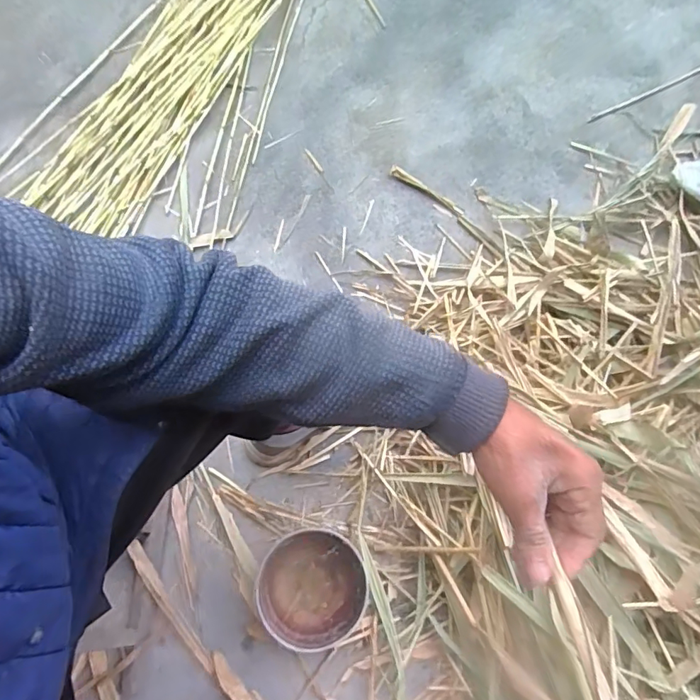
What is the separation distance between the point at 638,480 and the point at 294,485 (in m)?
0.523

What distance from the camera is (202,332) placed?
0.318 metres

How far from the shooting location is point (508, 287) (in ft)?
3.040

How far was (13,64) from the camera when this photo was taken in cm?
122.6

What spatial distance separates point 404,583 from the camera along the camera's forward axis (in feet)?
2.605

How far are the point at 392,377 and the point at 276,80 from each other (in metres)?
1.066

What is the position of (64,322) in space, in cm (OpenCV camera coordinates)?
(-14.5, -1.4, 25.1)

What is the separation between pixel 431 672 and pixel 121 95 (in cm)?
128.3

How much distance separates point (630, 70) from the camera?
1184 mm

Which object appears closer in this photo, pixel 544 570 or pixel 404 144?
pixel 544 570

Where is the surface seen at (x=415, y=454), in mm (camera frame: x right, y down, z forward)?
(107, 170, 802)

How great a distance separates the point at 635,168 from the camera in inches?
42.07

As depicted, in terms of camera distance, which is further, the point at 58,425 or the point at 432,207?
the point at 432,207

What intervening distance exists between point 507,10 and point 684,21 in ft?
1.459

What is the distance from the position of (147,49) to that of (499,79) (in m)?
0.840

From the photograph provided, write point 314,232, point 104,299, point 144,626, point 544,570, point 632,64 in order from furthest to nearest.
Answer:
point 632,64 > point 314,232 > point 144,626 > point 544,570 > point 104,299

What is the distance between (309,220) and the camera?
103.7 centimetres

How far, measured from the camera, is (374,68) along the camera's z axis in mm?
1192

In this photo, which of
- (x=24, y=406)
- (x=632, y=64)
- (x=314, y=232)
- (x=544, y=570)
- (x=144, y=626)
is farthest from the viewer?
(x=632, y=64)

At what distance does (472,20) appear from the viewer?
123.9cm

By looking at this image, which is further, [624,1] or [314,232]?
[624,1]

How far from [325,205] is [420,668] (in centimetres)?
86.7

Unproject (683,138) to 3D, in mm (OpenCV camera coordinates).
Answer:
(735, -466, 1088)
